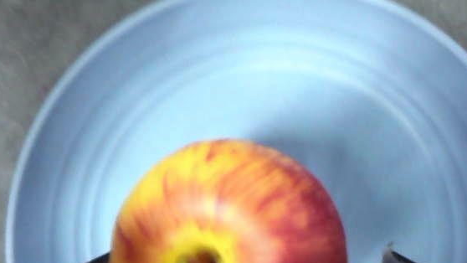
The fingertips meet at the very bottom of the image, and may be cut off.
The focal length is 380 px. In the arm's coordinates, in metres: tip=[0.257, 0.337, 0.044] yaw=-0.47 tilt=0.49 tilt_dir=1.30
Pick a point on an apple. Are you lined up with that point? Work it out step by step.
Apple: at (228, 256)
Going straight down, the gripper lands at: (256, 259)
Offset right in the image ≈ -0.003 m
Offset up in the image ≈ 0.004 m
Image right, in the arm's axes = (cos(yaw), sin(yaw)) = (cos(-0.47), sin(-0.47)) = (0.892, -0.453)
Image up, in the arm's axes = (-sin(yaw), cos(yaw)) = (0.453, 0.892)
Move = offset right · image right + offset up · image up = -0.003 · (0.892, -0.453) + 0.004 · (0.453, 0.892) = (-0.001, 0.005) m
Goal = tip + move = (0.257, 0.337) + (-0.001, 0.005) = (0.256, 0.342) m
Distance to move = √((-0.001)² + 0.005²) = 0.005 m
Lined up (within 0.02 m)? 0.005 < 0.02, so yes
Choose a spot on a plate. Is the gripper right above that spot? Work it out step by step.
Plate: at (332, 76)
Going straight down, the gripper lands at: (256, 259)
Offset right in the image ≈ 0.030 m
Offset up in the image ≈ 0.078 m
Image right, in the arm's axes = (cos(yaw), sin(yaw)) = (cos(-0.47), sin(-0.47)) = (0.892, -0.453)
Image up, in the arm's axes = (-sin(yaw), cos(yaw)) = (0.453, 0.892)
Move = offset right · image right + offset up · image up = 0.030 · (0.892, -0.453) + 0.078 · (0.453, 0.892) = (0.062, 0.056) m
Goal = tip + move = (0.257, 0.337) + (0.062, 0.056) = (0.319, 0.393) m
Distance to move = √(0.062² + 0.056²) = 0.084 m
Lined up (within 0.02 m)? 0.084 ≥ 0.02, so no
